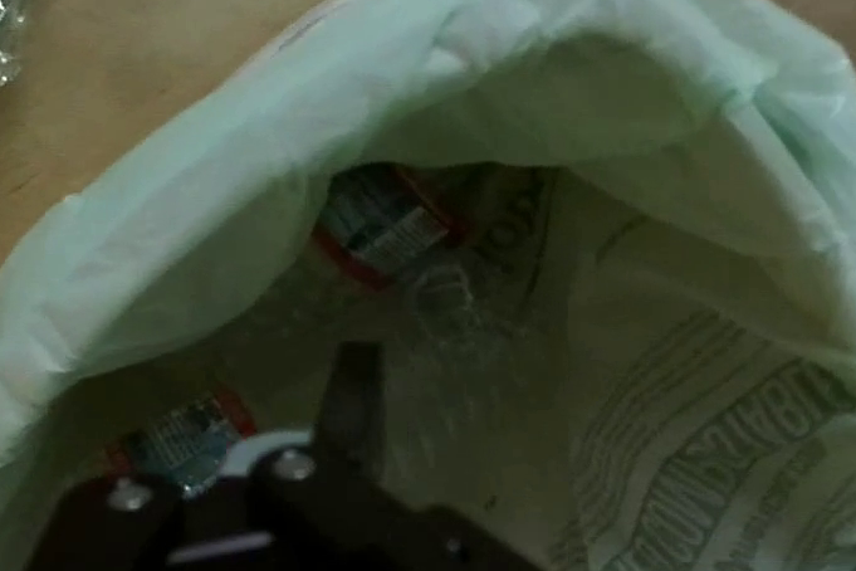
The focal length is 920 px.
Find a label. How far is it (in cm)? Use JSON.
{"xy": [382, 224], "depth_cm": 31.1}
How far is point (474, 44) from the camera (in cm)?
17.3
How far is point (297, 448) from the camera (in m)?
0.12
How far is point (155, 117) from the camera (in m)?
0.38
